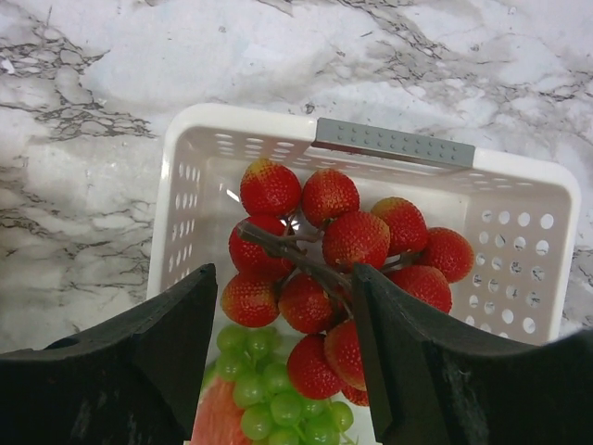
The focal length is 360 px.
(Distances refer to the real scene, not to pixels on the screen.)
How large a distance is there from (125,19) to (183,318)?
0.688ft

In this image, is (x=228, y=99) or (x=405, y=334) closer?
(x=405, y=334)

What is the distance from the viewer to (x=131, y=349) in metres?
0.072

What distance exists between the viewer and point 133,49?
0.226m

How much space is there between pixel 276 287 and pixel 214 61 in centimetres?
15.0

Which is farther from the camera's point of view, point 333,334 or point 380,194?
point 380,194

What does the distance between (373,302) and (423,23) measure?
0.230 m

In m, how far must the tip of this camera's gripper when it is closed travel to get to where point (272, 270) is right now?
0.053

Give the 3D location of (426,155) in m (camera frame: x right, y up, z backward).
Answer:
(0.060, 0.033, -0.172)

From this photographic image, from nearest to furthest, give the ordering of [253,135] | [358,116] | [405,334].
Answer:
[405,334]
[253,135]
[358,116]

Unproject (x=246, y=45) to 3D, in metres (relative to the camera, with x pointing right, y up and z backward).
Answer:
(-0.035, 0.117, -0.237)

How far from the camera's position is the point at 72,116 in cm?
22.4

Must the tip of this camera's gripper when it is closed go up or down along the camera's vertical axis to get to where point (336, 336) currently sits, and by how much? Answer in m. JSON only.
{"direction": "down", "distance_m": 0.038}

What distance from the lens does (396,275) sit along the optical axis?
198mm

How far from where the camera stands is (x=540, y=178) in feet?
0.599

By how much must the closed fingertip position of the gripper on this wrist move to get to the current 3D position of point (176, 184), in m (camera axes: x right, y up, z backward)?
(-0.050, 0.038, -0.017)

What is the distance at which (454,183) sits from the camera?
0.222 meters

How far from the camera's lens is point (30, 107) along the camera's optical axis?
0.720 feet

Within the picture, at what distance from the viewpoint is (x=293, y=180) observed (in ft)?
0.705

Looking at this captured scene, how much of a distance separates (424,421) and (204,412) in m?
0.190

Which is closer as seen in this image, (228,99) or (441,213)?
(228,99)

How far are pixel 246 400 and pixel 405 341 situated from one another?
0.544ft

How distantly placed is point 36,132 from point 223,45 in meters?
0.128

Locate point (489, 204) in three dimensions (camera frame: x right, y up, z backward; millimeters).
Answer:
(129, 14, -245)

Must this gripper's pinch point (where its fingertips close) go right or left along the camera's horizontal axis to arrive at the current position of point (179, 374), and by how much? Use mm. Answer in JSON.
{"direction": "left", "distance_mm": 28}

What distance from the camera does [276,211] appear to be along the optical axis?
208 millimetres

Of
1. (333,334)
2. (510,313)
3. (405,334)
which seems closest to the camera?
(405,334)
